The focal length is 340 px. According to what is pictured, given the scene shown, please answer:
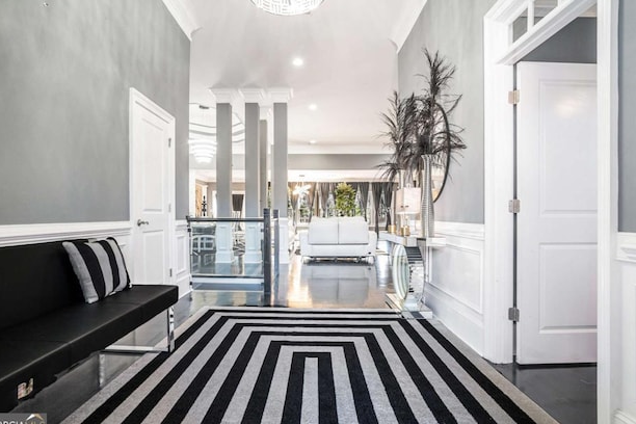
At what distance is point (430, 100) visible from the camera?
3257 mm

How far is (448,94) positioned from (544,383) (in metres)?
2.35

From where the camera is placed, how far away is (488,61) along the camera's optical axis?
2.45 m

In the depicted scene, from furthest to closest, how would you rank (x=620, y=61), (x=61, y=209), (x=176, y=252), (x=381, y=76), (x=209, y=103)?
(x=209, y=103) → (x=381, y=76) → (x=176, y=252) → (x=61, y=209) → (x=620, y=61)

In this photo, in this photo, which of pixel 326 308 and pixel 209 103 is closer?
pixel 326 308

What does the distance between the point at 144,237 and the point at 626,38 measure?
364 cm

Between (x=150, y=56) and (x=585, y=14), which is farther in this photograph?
(x=150, y=56)

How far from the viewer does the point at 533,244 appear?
7.68ft

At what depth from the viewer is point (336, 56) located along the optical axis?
17.3 ft

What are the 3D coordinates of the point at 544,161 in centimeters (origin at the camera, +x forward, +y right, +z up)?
(237, 155, 35)

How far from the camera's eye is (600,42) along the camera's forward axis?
1.48 meters

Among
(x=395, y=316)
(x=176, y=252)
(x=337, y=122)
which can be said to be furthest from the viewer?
(x=337, y=122)

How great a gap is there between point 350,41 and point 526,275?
3.88 meters

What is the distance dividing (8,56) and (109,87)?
937 mm

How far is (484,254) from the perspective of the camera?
244cm

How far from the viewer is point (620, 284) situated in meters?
1.40

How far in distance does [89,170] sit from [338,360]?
2.24 metres

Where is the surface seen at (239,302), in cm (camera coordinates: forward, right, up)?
(379, -88, -101)

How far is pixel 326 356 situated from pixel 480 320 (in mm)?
1150

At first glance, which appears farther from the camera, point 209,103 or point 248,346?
point 209,103

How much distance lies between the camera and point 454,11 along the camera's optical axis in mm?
2982

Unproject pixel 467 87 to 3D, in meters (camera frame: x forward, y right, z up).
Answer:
(2.76, 1.20, 1.00)

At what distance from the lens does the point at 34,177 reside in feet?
6.45
